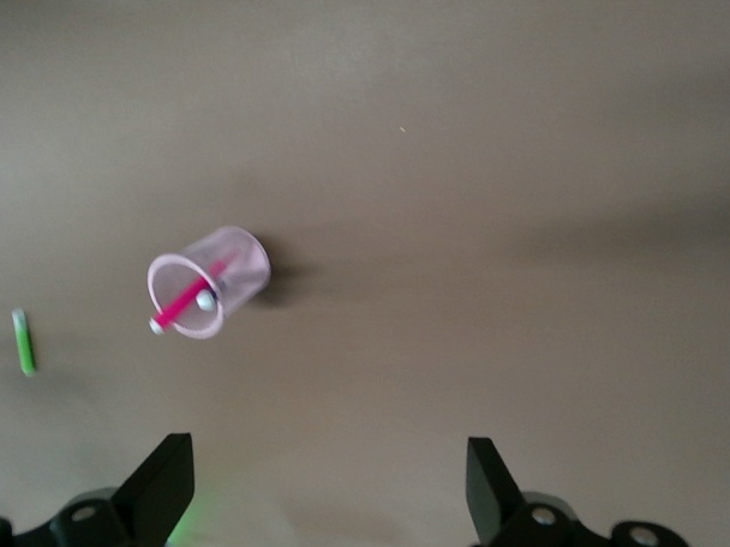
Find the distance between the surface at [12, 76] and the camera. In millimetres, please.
551mm or so.
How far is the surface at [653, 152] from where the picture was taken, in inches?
Depth: 14.1in.
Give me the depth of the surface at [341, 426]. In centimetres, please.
Maybe 60.2cm.
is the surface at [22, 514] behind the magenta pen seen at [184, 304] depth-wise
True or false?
True.
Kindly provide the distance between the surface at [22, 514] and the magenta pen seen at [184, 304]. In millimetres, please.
Best guess: 1059mm.
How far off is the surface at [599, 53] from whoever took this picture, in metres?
0.345m or so.
